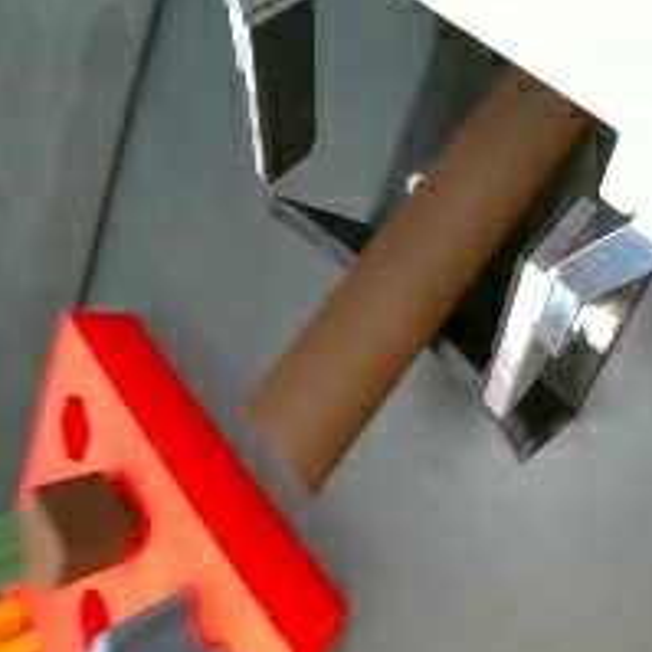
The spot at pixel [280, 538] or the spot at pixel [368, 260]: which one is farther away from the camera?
spot at pixel [280, 538]
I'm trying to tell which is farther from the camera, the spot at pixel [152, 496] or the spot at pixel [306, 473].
spot at pixel [152, 496]
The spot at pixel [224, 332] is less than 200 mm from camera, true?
No.
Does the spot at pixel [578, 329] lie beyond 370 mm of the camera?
No.
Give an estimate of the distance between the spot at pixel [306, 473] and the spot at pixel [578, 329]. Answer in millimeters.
120
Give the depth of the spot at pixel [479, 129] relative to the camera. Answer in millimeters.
186
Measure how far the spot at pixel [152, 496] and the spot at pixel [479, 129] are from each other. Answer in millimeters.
227
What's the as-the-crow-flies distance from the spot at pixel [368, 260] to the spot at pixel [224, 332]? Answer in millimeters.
173
